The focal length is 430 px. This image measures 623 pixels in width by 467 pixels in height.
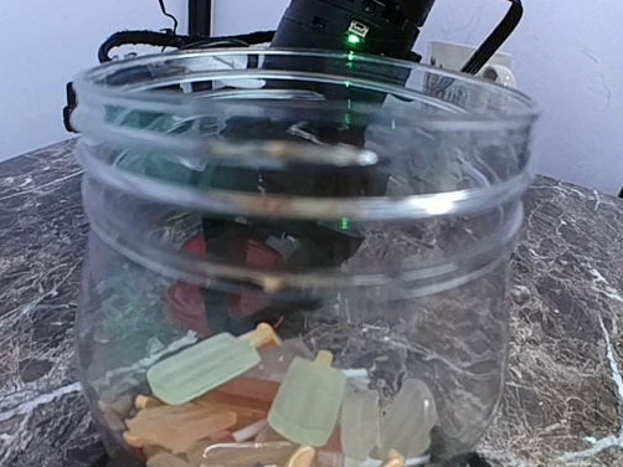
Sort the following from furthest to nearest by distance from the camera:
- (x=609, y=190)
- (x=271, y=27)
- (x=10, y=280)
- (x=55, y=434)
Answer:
(x=271, y=27), (x=609, y=190), (x=10, y=280), (x=55, y=434)

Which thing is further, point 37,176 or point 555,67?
point 555,67

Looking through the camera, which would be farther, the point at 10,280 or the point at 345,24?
the point at 10,280

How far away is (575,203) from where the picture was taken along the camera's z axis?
0.408 m

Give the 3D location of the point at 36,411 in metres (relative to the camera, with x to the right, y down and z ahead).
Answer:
(-0.108, 0.072, 0.134)

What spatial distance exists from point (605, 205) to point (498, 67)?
216 mm

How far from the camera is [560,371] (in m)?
0.182

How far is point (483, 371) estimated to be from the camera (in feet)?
0.572

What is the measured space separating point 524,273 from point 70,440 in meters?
0.276

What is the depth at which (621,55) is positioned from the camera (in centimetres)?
44.0

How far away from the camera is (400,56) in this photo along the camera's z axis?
0.159 m

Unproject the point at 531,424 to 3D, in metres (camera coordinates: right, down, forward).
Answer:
(0.095, 0.080, 0.153)

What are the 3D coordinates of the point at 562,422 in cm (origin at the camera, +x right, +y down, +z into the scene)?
(11.2, 8.2, 15.3)

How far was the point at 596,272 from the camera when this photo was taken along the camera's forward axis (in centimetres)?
27.4

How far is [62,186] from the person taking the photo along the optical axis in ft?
1.109

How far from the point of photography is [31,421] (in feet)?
0.426

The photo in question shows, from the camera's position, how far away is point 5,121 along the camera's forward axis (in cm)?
41.5

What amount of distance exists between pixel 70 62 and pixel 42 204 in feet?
0.953

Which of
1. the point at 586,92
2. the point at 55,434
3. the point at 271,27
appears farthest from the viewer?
the point at 271,27

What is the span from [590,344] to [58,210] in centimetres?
37.9

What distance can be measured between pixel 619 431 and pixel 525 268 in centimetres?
14.3

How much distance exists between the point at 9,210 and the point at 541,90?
0.636 metres

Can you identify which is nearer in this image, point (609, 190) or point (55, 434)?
point (55, 434)
